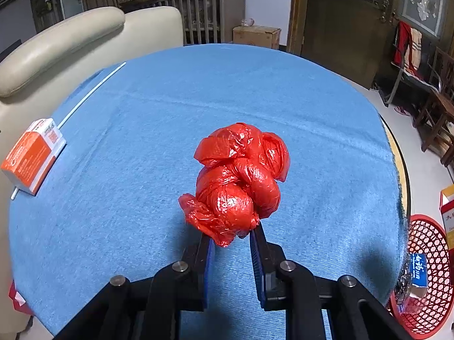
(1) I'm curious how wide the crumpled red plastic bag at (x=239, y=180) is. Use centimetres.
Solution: 4.6 cm
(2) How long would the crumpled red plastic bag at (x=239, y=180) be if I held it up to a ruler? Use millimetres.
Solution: 69 mm
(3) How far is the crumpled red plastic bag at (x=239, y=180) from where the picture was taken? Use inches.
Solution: 4.0 in
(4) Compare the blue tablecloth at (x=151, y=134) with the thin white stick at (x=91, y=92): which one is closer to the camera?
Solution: The blue tablecloth
